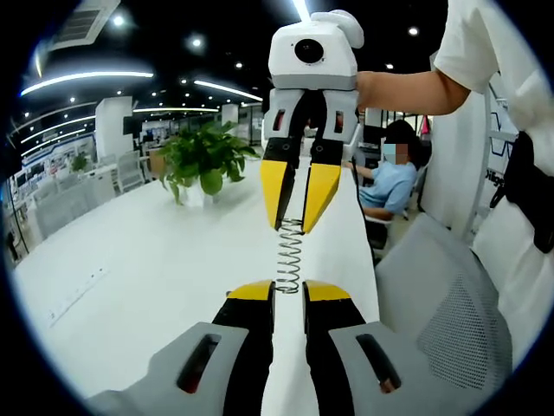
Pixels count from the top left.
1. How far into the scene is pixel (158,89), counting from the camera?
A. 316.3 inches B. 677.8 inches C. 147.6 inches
C
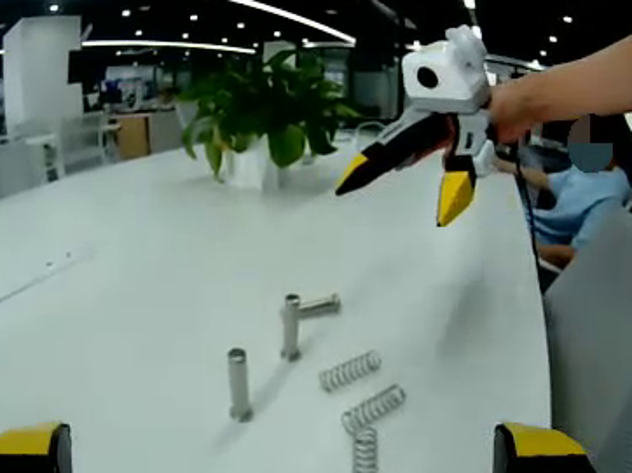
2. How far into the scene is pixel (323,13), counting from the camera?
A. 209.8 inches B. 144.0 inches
A
